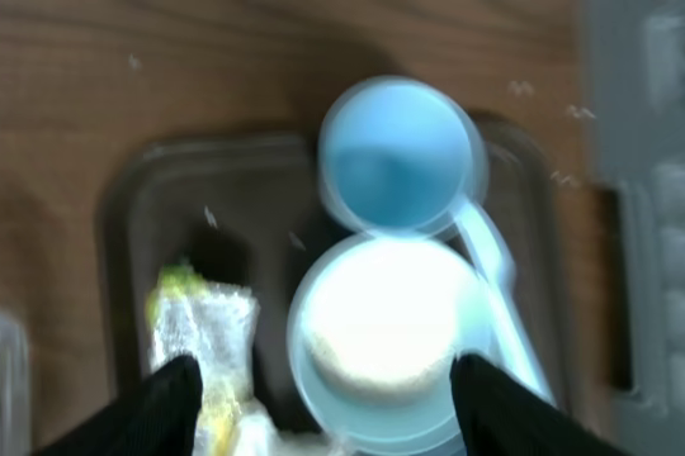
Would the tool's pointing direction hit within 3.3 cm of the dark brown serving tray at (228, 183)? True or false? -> false
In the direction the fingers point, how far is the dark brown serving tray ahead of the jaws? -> 18.1 cm ahead.
